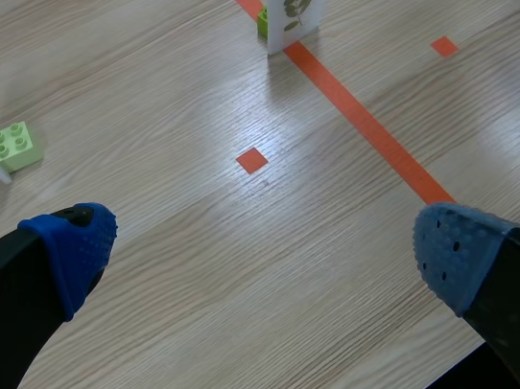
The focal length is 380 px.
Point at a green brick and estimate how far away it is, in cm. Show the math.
Position in the image: (17, 150)
Edge pixels: (7, 127), (24, 167)
Apparent size = √((24 - 7)² + (167 - 127)²) = 43 px
Actual size ≈ 3.8 cm
Depth = focal length · actual size / apparent size = 380 · 3.8 / 43 = 33.6 cm
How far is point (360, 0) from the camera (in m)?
0.373
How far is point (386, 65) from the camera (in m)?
0.344
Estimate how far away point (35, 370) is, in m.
0.276
